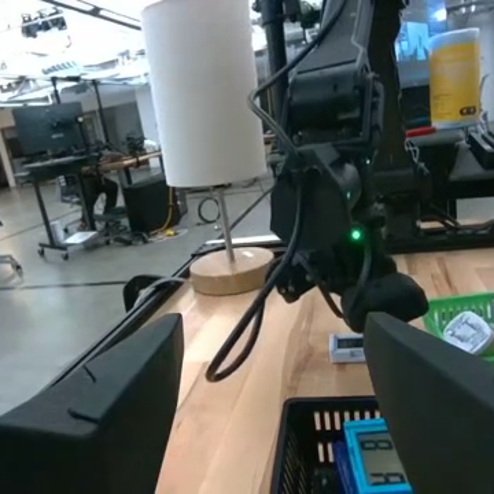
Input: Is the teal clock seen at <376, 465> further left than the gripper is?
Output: no
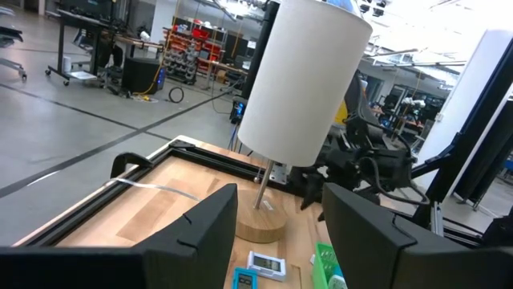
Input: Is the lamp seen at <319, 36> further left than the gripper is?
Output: no
